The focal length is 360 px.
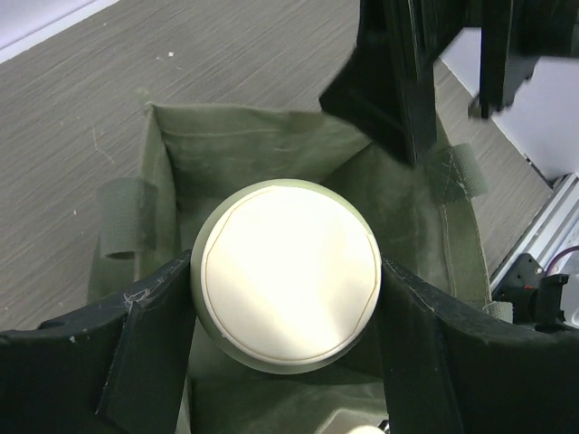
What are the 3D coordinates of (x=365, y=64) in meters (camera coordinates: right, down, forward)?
(0.034, -0.070, 0.161)

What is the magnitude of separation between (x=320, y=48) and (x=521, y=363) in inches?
23.95

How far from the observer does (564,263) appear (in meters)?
0.637

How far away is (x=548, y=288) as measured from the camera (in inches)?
19.08

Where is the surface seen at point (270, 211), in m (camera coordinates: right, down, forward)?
(-0.007, -0.002, 0.118)

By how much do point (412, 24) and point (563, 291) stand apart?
495 mm

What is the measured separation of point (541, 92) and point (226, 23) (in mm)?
550

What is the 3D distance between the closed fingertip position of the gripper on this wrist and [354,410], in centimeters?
11.5

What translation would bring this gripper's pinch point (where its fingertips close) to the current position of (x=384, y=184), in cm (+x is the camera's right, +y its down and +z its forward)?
(7.6, -4.3, 12.7)

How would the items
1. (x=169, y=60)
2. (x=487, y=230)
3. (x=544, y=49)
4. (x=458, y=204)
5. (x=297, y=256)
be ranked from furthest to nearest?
(x=487, y=230), (x=169, y=60), (x=458, y=204), (x=544, y=49), (x=297, y=256)

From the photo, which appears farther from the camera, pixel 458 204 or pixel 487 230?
pixel 487 230

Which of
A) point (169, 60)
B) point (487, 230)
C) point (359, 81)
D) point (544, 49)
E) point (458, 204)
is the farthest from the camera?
point (487, 230)

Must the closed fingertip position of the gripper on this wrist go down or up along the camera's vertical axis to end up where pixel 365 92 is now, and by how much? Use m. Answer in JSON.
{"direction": "up", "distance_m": 0.079}

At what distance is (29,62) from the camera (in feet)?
1.517

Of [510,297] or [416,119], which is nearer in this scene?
[416,119]

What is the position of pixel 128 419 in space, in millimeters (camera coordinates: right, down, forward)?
(-38, 48, 83)

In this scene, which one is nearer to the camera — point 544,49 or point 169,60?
point 544,49

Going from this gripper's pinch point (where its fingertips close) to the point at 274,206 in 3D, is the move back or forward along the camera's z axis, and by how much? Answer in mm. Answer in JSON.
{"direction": "back", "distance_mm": 31}

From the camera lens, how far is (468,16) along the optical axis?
140mm

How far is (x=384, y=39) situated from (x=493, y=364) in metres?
0.128

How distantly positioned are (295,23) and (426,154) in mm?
502

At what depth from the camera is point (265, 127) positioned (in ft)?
0.841

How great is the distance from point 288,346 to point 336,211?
0.155 ft

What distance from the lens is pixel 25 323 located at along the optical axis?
16.11 inches

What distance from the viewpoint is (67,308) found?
42.3 centimetres

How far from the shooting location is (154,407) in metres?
0.096

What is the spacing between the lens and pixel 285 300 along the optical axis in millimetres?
115
